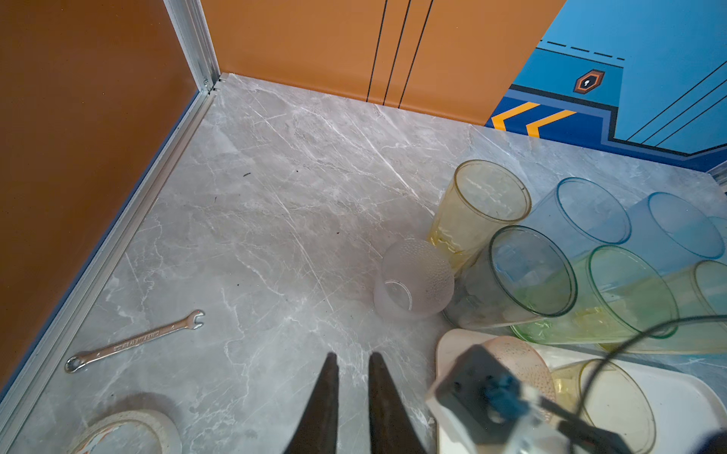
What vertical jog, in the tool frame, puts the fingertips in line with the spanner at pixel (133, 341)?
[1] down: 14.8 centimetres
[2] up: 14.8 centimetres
1
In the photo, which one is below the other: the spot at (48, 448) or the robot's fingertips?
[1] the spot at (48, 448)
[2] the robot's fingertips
1
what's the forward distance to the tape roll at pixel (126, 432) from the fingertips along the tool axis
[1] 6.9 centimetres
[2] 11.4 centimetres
1
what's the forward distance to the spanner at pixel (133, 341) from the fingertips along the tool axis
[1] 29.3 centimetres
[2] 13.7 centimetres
2
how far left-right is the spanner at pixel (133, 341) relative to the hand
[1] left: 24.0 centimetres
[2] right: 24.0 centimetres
1
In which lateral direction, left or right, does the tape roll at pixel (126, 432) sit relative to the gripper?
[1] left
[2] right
1
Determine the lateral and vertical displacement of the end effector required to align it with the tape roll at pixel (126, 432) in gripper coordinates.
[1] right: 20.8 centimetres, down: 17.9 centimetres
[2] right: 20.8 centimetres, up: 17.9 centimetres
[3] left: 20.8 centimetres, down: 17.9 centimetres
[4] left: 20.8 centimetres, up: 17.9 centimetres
3
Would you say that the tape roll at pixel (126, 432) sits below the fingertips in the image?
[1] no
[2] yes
2
